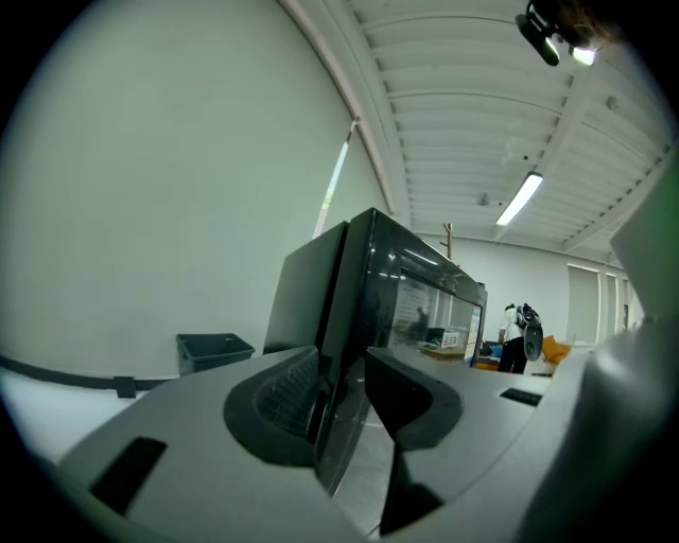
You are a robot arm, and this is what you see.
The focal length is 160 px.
**Point 298,220 is it farther from camera than the fridge at 372,286?**
Yes

**Kindly provide the distance between the fridge at 372,286 and point 460,213.**
I'd say 357.2 cm.

**Camera distance of point 398,316?**
Depth: 12.7 cm.

**Estimate the true distance between point 419,270 and point 398,316.**
Roughly 4.6 cm.

**Out of point 460,213 and point 230,172, which is closer in?**
It's point 230,172.

**is point 419,270 further away than 31 cm from cam**
No

**distance from camera to point 327,175?**
It's roughly 105.1 cm from the lens.

**Measure point 230,172 to point 375,242, straight line.**
Looks like 70.5 cm.

